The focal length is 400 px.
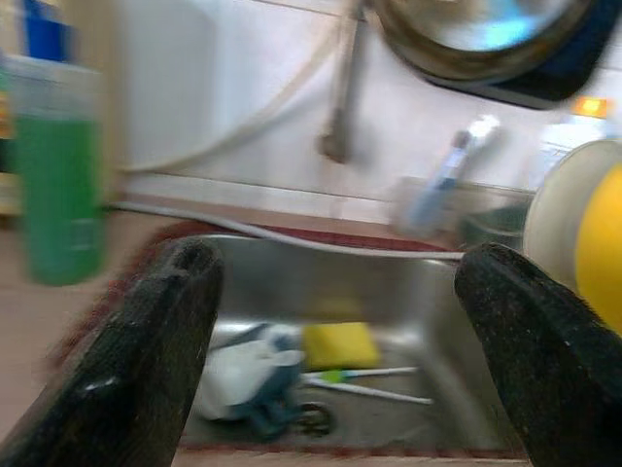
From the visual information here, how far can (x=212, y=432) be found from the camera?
1.281ft

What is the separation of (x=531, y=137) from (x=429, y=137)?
0.158 meters

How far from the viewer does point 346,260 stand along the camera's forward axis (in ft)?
1.697

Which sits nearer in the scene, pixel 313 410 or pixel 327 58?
pixel 313 410

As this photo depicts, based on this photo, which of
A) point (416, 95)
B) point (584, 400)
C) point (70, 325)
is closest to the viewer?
point (584, 400)

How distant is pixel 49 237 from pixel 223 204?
278 millimetres

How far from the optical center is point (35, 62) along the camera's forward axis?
0.267 meters

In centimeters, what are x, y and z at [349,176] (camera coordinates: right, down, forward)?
(5.4, -8.1, 57.6)

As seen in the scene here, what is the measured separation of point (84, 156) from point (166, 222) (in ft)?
0.607

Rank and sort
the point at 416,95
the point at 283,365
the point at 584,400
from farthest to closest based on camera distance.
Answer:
the point at 416,95, the point at 283,365, the point at 584,400

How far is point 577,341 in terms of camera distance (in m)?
0.064

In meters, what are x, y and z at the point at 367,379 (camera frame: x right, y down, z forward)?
(0.070, 0.188, 0.498)

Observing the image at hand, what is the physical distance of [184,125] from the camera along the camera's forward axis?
20.60 inches

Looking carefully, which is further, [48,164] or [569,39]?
[569,39]

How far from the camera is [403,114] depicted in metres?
0.551

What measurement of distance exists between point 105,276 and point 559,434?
1.172ft

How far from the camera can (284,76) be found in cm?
51.6

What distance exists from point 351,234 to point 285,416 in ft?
0.810

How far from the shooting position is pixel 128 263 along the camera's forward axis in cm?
37.5

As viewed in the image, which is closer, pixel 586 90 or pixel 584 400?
pixel 584 400

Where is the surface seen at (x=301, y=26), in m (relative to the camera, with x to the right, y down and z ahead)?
(-0.014, -0.262, 0.499)

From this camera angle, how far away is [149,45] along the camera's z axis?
1.594 feet
